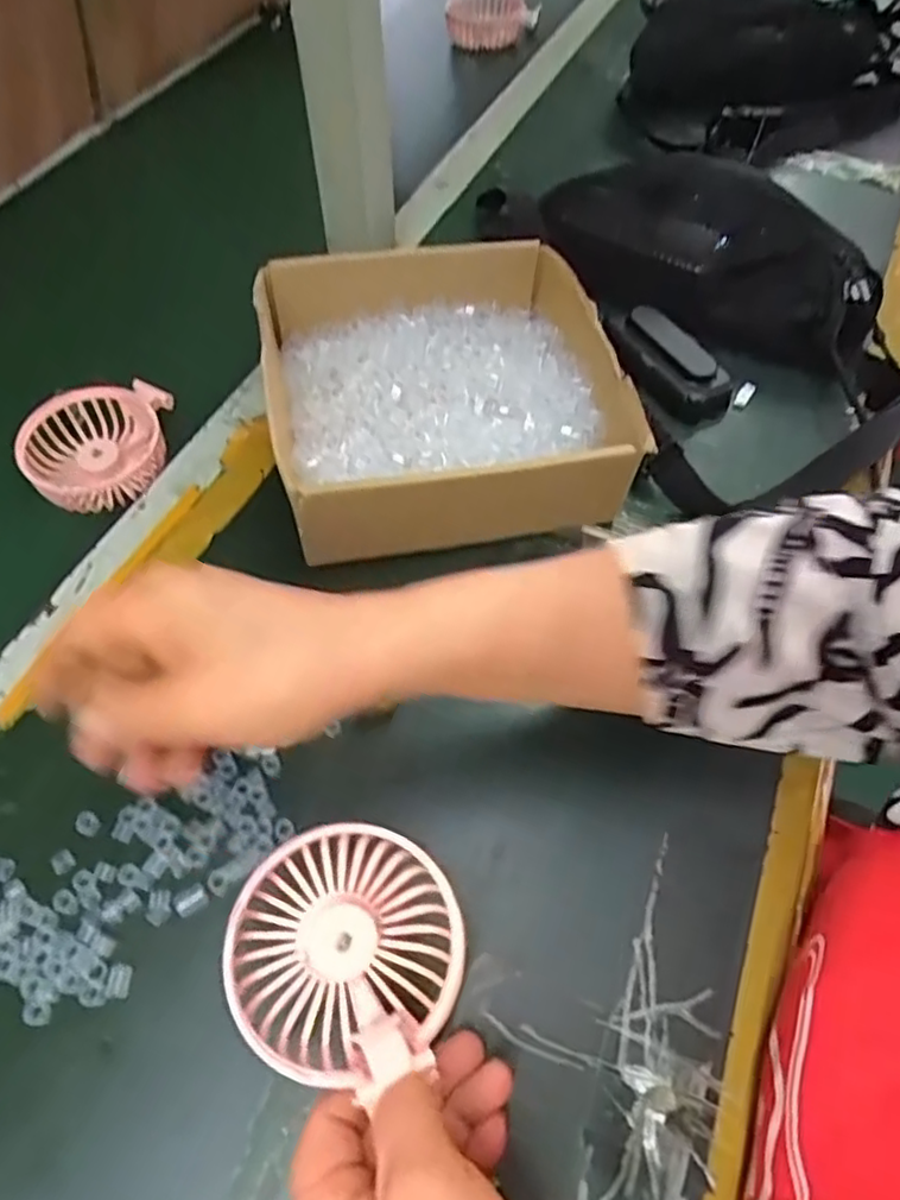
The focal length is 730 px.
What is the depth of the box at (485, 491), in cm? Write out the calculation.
Endpoints: (266, 418), (647, 420)
Actual span ≈ 25.0 cm
Apparent span = √((647 - 266)² + (420 - 418)²) = 381 px
Distance = focal length × actual span / apparent span = 730 × 25.0 / 381 = 47.9 cm
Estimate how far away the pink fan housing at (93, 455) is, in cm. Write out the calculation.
Endpoints: (14, 446), (167, 447)
Actual span ≈ 10.3 cm
Apparent span = √((167 - 14)² + (447 - 446)²) = 153 px
Distance = focal length × actual span / apparent span = 730 × 10.3 / 153 = 49.1 cm
